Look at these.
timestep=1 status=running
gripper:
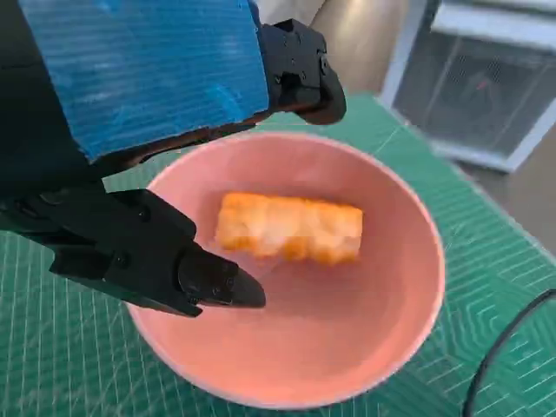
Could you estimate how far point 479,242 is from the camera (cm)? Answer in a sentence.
The scene depth at point 479,242 is 33.7 cm.
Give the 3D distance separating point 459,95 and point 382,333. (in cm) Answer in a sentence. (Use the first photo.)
The 3D distance between point 459,95 and point 382,333 comes to 103.5 cm.
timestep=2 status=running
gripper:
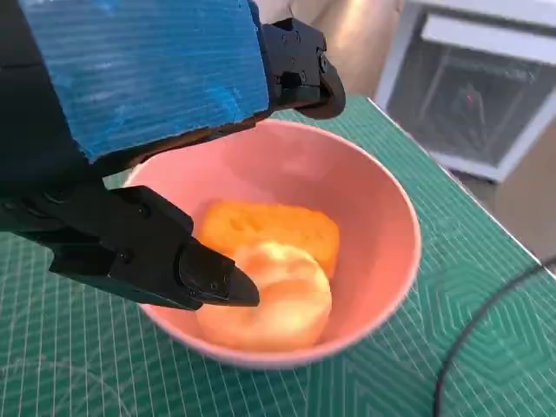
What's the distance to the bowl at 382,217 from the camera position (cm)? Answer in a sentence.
The bowl at 382,217 appears at a camera distance of 25.9 cm.
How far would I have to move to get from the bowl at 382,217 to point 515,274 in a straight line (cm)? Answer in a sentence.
The estimated distance from point 515,274 to the bowl at 382,217 is 16.8 cm.
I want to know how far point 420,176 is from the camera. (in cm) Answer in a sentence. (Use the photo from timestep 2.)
The depth of point 420,176 is 40.7 cm.
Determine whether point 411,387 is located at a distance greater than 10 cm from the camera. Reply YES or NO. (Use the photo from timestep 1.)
YES
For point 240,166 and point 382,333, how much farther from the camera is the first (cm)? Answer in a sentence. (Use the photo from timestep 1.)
Along the viewing axis, point 240,166 lies beyond point 382,333 by 6.6 cm.
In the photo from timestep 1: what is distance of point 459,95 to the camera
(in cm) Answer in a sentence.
Measured from the camera, point 459,95 is 102.4 cm away.
